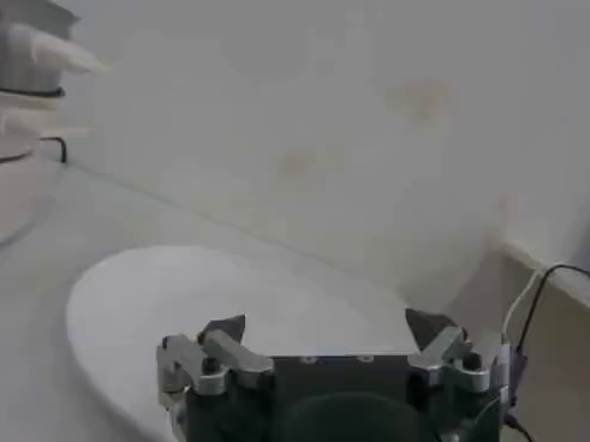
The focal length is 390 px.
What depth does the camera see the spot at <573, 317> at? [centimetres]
approximately 67.3 cm
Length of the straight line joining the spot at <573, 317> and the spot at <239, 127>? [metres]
approximately 0.672 m
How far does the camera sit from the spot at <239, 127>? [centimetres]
approximately 64.2 cm
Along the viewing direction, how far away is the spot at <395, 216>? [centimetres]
approximately 67.6 cm
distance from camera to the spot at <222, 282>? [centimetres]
approximately 45.5 cm
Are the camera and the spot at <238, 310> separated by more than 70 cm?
no
